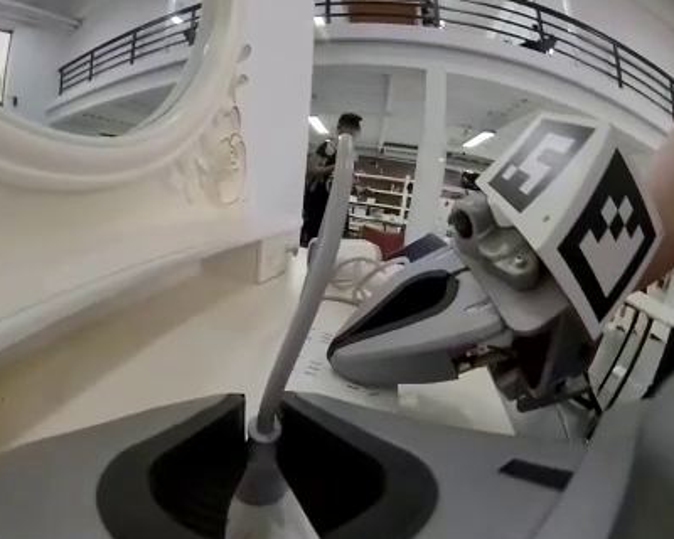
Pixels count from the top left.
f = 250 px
Please report the distance between the lens and the point at 187,174. Answer in m. Leave out the unit.
0.304
Please tell me the depth of the point at 465,213 as seen from the camera. Answer in m. Leave out the unit.
0.150
Determine the additional camera distance of the point at 110,337 over the point at 71,359. Answer in m. Leave out the unit.
0.041
